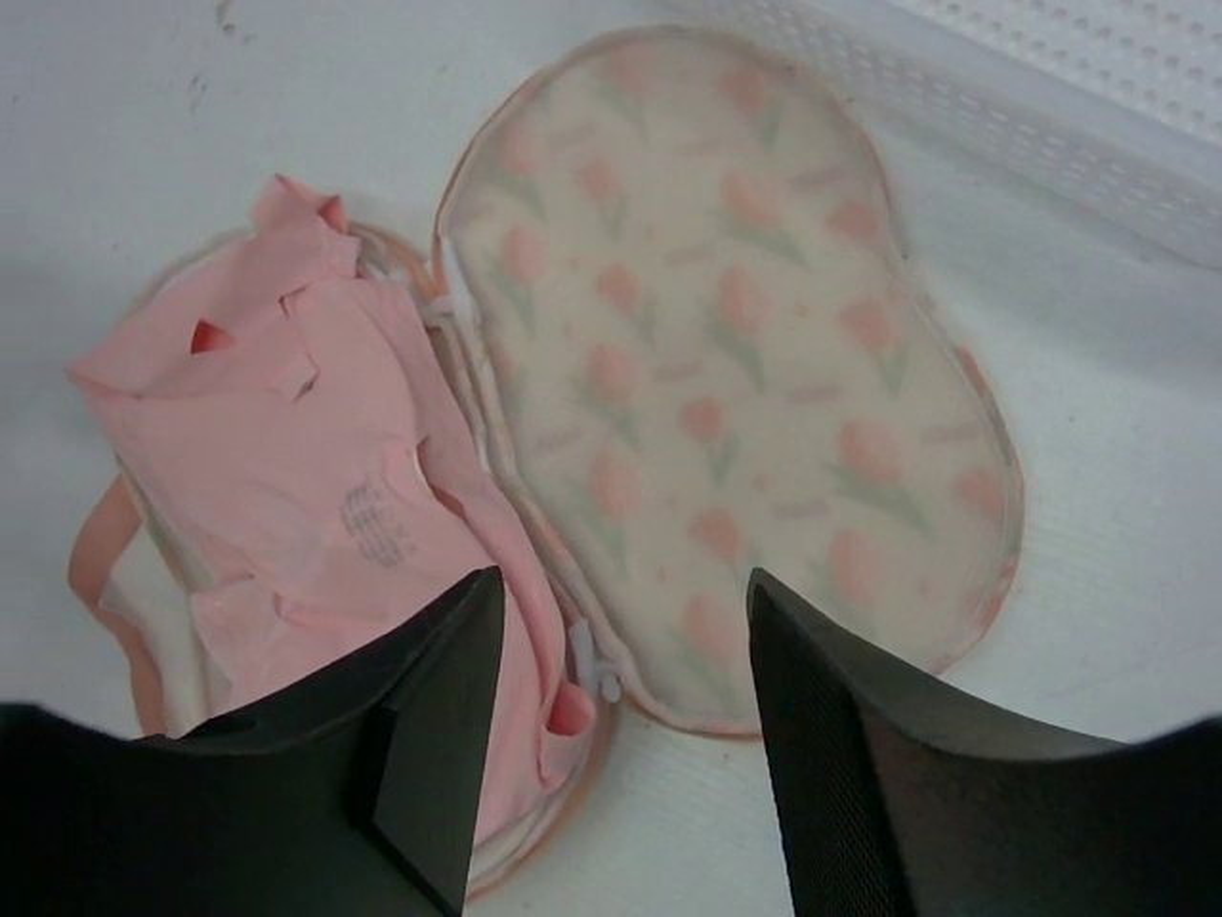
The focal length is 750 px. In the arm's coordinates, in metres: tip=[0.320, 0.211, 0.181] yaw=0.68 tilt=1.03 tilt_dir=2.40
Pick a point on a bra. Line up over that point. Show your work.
Bra: pixel (306, 459)
Spot straight below the gripper: (717, 565)
Error right in the image ≈ -0.164 m
Error up in the image ≈ 0.042 m
Image right, in the arm's axes = (cos(yaw), sin(yaw)) = (cos(0.68), sin(0.68)) = (0.778, 0.629)
Image up, in the arm's axes = (-sin(yaw), cos(yaw)) = (-0.629, 0.778)
Move = error right × image right + error up × image up = -0.164 × (0.778, 0.629) + 0.042 × (-0.629, 0.778) = (-0.154, -0.070) m
Target = tip + move = (0.320, 0.211) + (-0.154, -0.070) = (0.166, 0.141) m
Distance to move = √((-0.154)² + (-0.070)²) = 0.169 m
Lined up before the move (within 0.02 m)? 0.169 ≥ 0.02, so no
